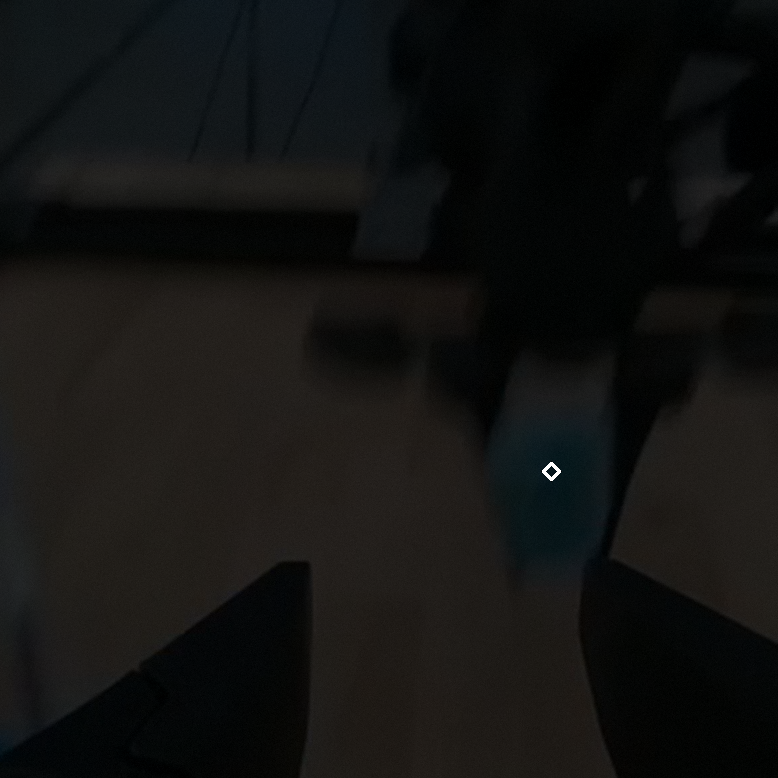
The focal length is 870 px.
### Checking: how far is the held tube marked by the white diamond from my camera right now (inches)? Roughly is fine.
Depth: 11 in.

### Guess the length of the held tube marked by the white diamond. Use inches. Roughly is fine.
3 in.

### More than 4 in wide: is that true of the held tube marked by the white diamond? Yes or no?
no

